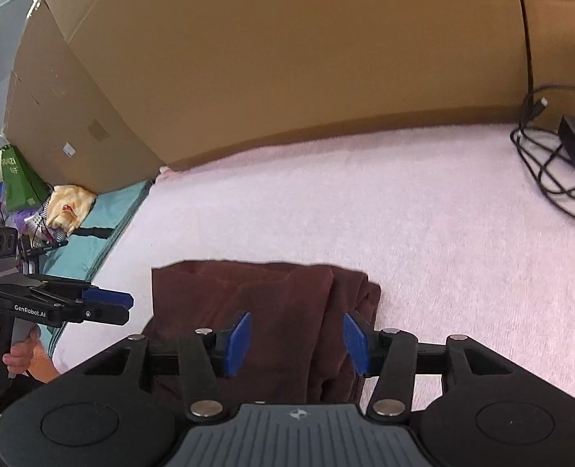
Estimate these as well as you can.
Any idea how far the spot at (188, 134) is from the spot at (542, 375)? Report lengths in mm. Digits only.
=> 603
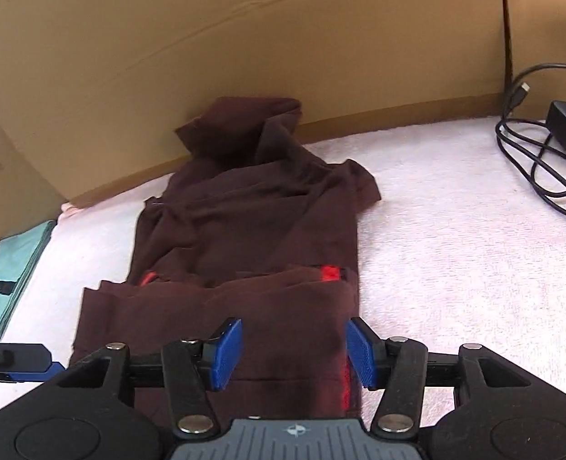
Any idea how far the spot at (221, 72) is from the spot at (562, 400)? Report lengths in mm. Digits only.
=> 378
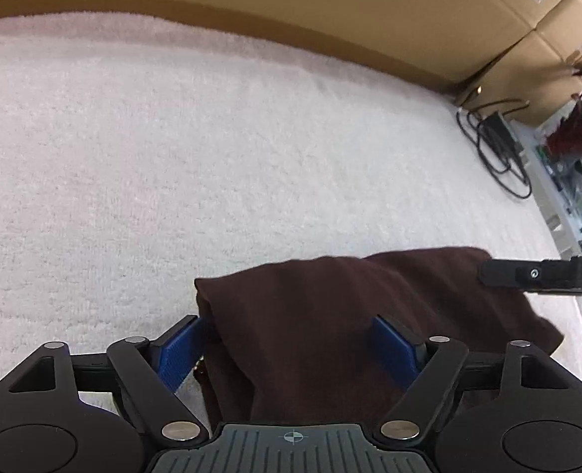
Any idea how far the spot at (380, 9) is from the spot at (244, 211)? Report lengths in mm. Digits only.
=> 250
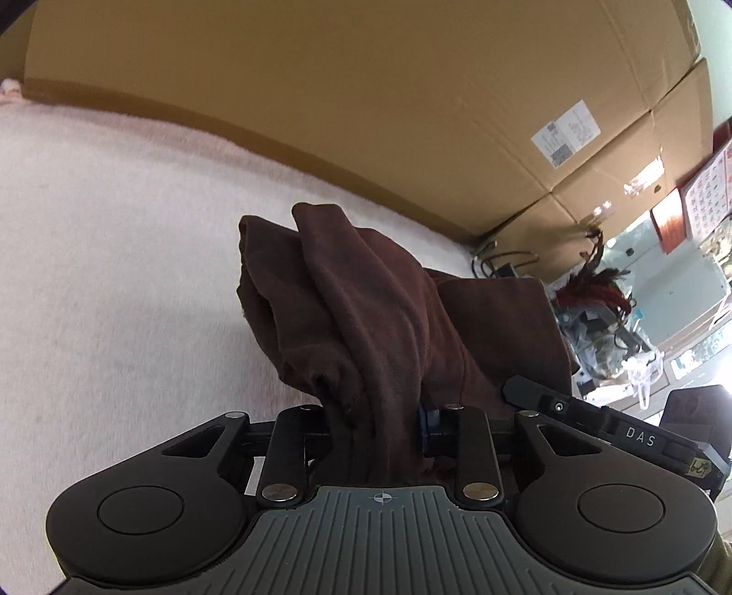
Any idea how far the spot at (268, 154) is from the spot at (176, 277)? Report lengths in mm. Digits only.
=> 193
